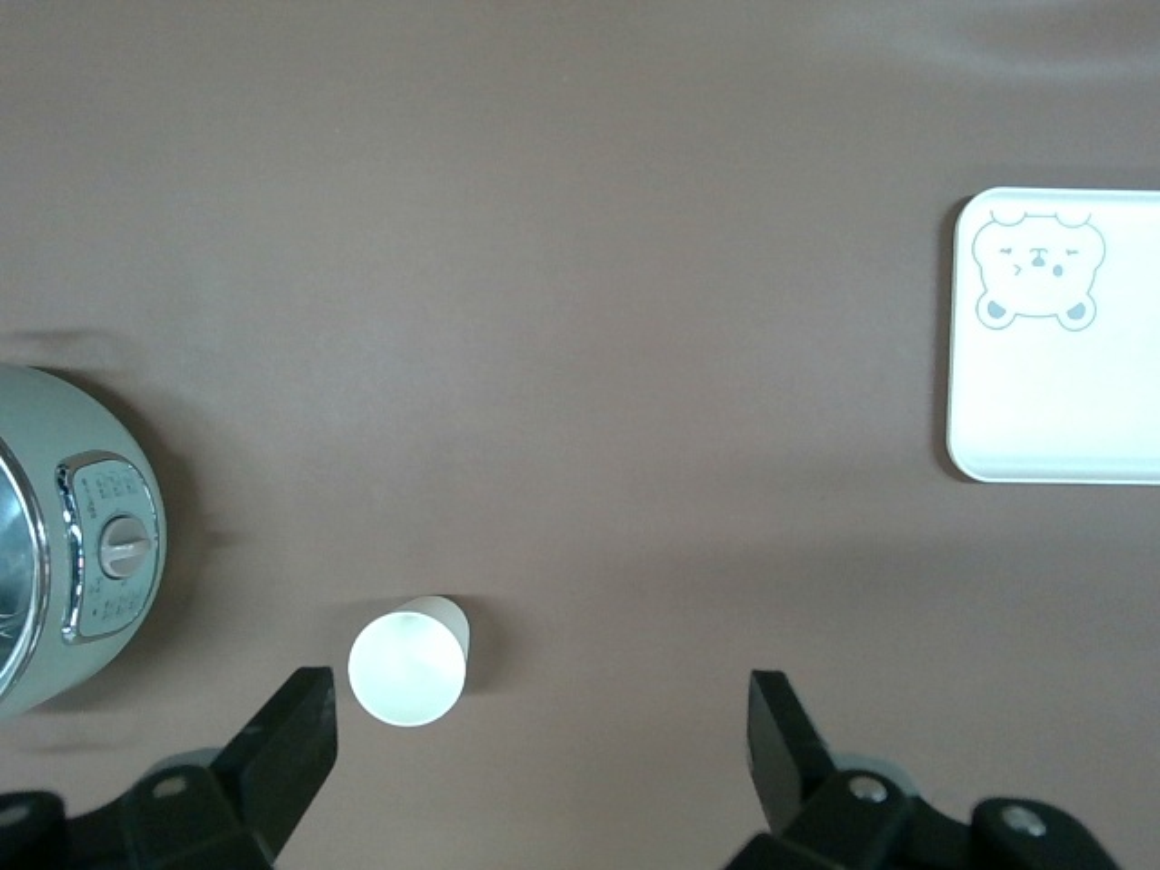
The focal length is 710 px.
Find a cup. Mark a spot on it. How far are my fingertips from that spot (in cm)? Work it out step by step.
Where the fingertips would meet: pixel (541, 708), depth: about 16.4 cm
Cup: pixel (408, 657), depth: about 46.0 cm
Ahead = object depth - fingertip depth = 46.0 - 16.4 = 29.6 cm
Right of the fingertips: about -10.6 cm
Down from the fingertips: about 7.8 cm
Total distance = sqrt(ahead^2 + right^2 + down^2) = sqrt(29.6^2 + (-10.6)^2 + 7.8^2) = 32.4 cm
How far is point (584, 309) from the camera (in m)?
0.534
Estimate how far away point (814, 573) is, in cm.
54.4
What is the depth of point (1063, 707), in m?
0.550
